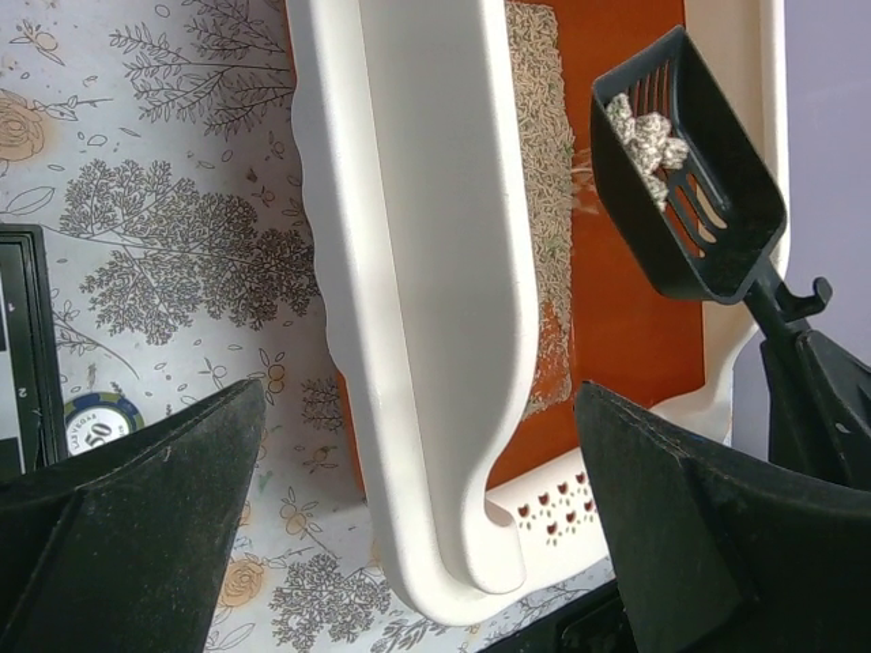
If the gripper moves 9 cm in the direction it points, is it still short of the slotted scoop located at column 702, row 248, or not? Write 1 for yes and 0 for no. 1
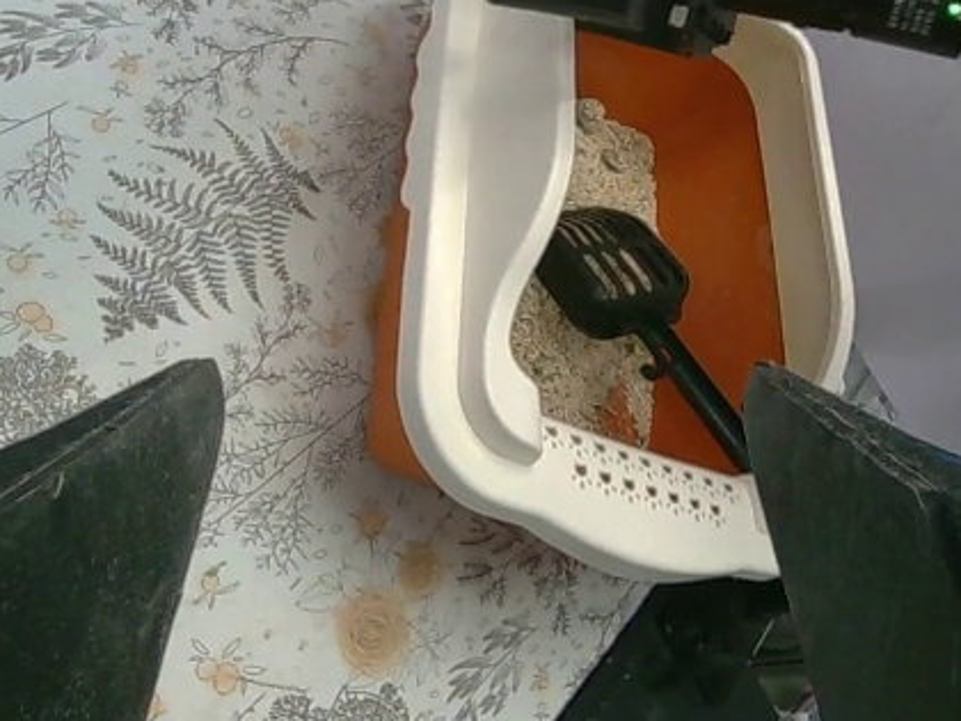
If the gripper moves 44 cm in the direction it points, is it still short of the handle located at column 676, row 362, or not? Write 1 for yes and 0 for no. 0
